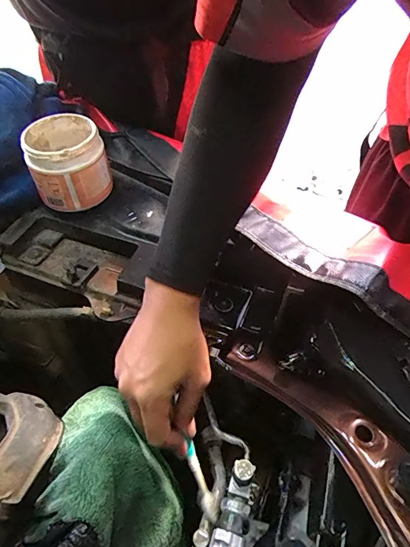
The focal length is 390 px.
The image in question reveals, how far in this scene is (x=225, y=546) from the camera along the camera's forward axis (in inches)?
13.57

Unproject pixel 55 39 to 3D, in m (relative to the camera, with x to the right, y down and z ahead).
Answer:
(-0.206, -0.323, 0.531)

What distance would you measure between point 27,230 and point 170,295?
27.3 cm

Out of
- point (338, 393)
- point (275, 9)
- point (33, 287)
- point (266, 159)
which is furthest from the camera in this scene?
point (33, 287)

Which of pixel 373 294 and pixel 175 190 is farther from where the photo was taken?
pixel 175 190

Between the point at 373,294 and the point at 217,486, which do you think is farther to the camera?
the point at 217,486

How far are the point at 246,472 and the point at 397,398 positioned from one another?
5.94 inches

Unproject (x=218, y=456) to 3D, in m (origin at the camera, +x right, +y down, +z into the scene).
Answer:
(0.016, 0.215, 0.457)

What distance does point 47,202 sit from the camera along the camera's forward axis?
0.512 metres

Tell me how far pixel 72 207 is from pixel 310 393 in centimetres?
36.8

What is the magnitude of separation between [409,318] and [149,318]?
230mm

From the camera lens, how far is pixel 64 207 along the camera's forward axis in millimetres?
509

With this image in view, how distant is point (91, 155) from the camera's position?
479mm

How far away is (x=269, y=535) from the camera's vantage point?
0.406 m

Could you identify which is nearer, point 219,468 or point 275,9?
point 275,9

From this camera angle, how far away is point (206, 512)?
391 millimetres

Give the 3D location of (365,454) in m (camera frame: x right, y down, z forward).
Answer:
(0.115, 0.130, 0.278)

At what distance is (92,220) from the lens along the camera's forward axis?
0.519 meters

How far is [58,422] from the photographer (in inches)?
15.09

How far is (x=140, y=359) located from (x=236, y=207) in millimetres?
172

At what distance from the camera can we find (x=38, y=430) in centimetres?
36.1

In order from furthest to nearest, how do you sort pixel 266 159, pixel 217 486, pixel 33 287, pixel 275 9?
pixel 33 287
pixel 217 486
pixel 266 159
pixel 275 9

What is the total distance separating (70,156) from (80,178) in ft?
0.098
